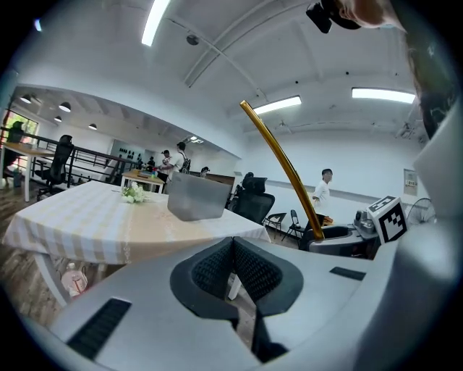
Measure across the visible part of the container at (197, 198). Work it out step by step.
Physical size ≈ 42.5 cm
Opposite edges: (167, 191), (224, 208)
Size in the image = sqrt((224 - 167)^2 + (208 - 191)^2) = 59 px
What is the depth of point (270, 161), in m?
3.799
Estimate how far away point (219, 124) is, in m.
3.653
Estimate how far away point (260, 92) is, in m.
2.148
